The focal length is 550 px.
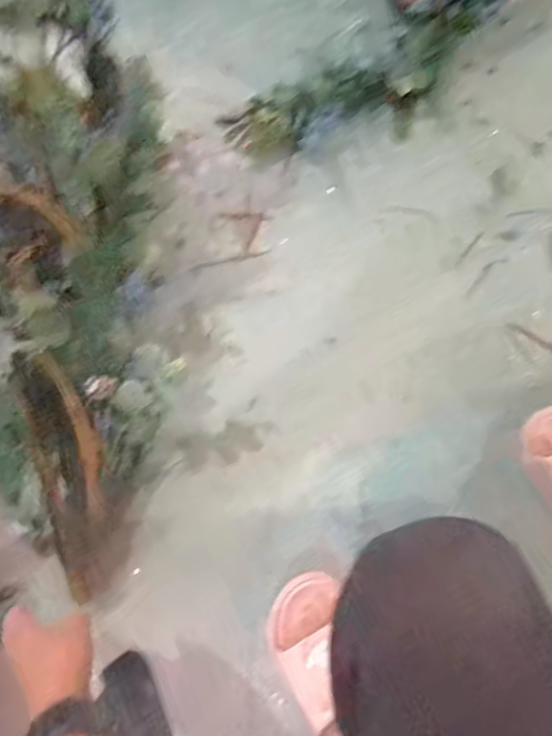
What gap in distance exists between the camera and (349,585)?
0.34 metres

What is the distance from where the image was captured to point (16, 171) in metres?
0.57

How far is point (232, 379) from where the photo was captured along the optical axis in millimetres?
683

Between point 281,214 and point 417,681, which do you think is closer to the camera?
point 417,681

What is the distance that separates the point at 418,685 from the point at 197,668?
1.313ft

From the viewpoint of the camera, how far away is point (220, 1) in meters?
0.85

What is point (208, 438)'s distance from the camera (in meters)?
0.68

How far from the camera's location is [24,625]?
521 mm

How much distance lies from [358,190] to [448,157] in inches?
5.87

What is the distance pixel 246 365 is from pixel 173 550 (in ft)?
0.77

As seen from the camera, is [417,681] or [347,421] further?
[347,421]

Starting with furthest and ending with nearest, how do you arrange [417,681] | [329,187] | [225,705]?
[329,187] > [225,705] > [417,681]

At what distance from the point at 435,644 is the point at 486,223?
600mm

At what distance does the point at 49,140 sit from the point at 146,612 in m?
0.53

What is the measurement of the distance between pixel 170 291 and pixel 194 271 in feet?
0.14

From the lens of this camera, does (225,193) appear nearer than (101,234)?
No

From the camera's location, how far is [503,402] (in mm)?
681

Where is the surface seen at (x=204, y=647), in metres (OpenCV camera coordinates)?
(-0.079, 0.315, 0.649)

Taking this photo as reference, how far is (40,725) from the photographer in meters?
0.40

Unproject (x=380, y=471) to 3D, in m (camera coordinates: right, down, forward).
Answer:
(0.132, 0.128, 0.690)

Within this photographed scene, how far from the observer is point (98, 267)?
64.2 centimetres

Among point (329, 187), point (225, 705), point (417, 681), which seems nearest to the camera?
point (417, 681)

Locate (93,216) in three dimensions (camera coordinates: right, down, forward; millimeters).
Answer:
(-206, -173, 630)
